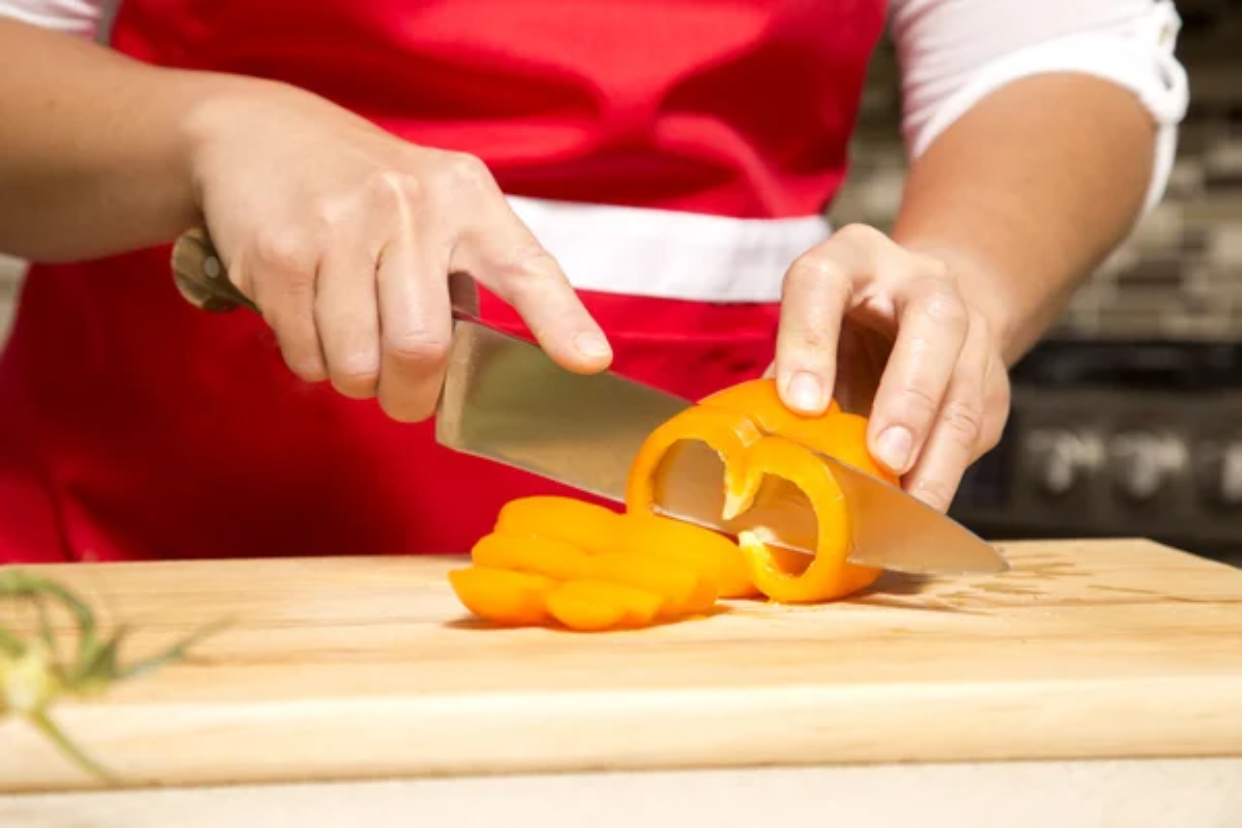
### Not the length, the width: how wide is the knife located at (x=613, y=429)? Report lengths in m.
Approx. 0.042 meters

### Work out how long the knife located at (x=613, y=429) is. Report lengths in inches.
Approx. 12.2 inches

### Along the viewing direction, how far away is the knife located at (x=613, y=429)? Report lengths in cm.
Approx. 87.9 centimeters

